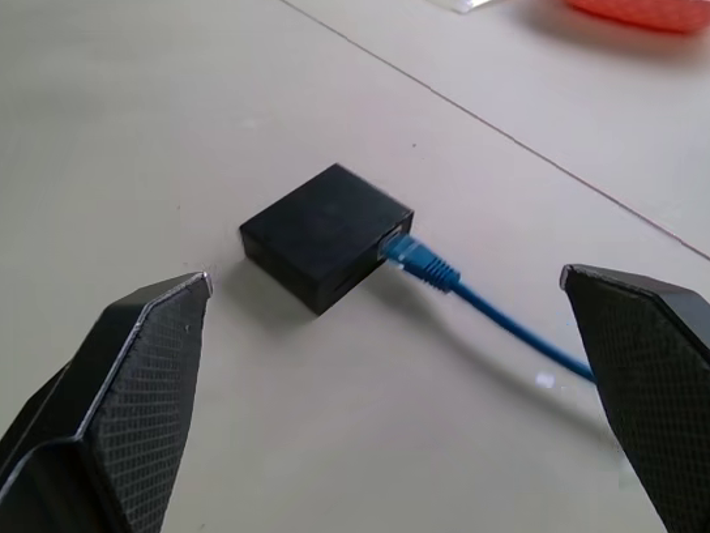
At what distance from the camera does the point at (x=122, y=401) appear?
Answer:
Looks like 6.3cm.
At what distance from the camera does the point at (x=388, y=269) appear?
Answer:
Looks like 21.2cm.
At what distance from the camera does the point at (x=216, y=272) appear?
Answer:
Looks like 21.0cm.
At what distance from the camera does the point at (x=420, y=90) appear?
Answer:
Looks like 30.8cm.
